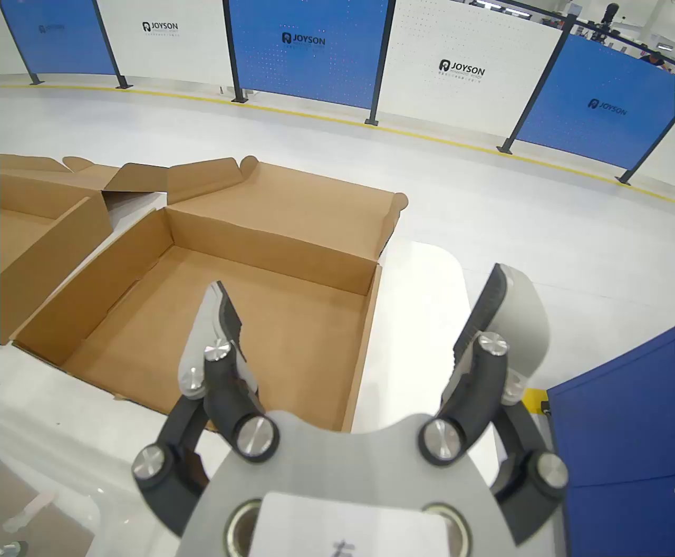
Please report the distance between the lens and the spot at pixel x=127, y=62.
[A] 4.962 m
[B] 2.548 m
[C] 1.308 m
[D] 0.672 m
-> B
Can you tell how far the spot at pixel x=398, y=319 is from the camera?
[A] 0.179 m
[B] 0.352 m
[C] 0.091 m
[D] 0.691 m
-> B
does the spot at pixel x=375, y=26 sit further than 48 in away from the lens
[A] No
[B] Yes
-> B
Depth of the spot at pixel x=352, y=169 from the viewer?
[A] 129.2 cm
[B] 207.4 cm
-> B
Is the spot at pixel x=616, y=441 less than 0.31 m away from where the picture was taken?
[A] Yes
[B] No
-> B
